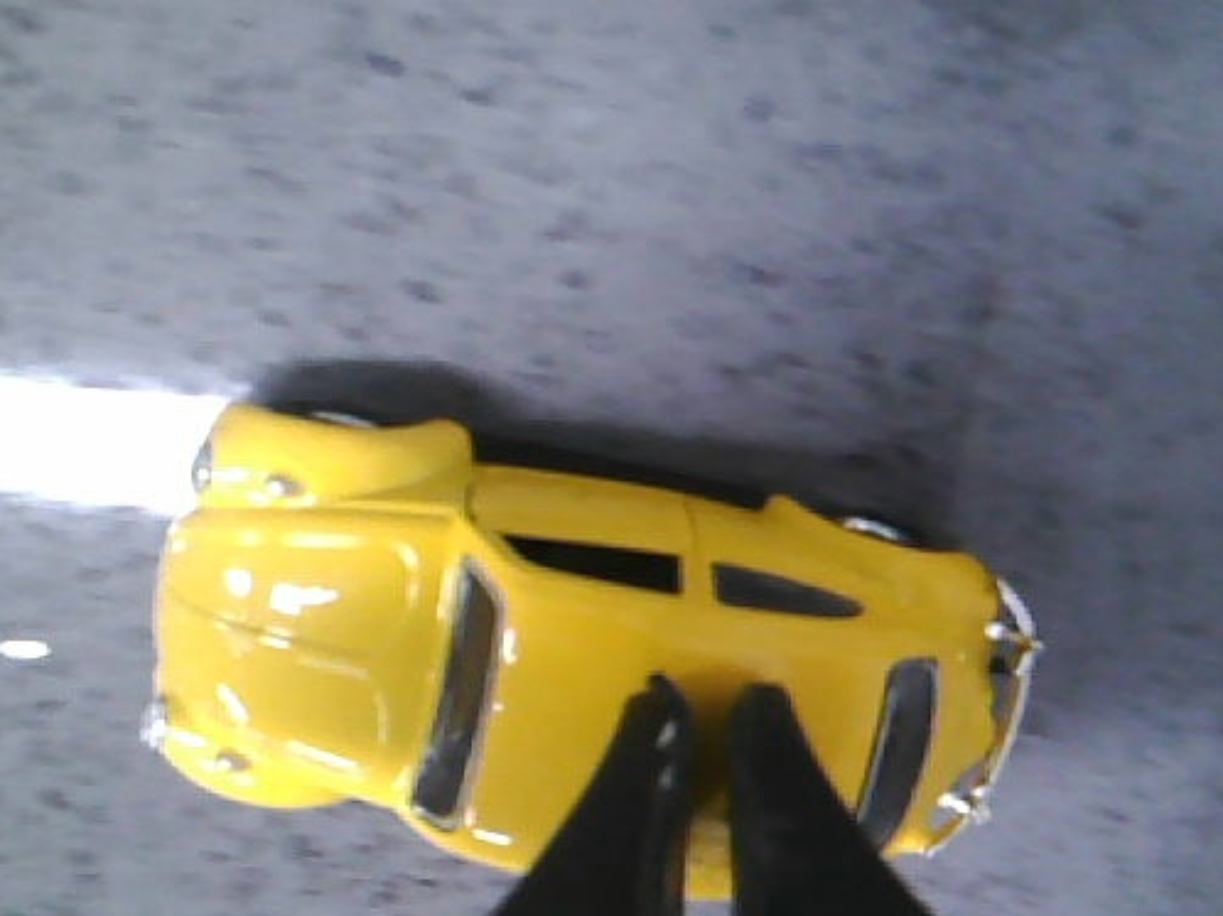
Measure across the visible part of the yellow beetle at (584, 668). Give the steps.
Actual span: about 9.7 cm
Opposite edges: (161, 573), (1001, 763)
Span in pixels = sqrt((1001 - 161)^2 + (763 - 573)^2) = 861 px
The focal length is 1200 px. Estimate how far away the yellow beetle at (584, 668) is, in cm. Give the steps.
Distance from the camera = focal length * actual span / span in pixels = 1200 * 9.7 / 861 = 13.5 cm
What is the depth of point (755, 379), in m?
0.15
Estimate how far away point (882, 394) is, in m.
0.16
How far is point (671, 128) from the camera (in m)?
0.15
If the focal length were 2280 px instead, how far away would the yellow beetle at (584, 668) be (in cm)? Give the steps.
Distance from the camera = focal length * actual span / span in pixels = 2280 * 9.7 / 861 = 25.7 cm
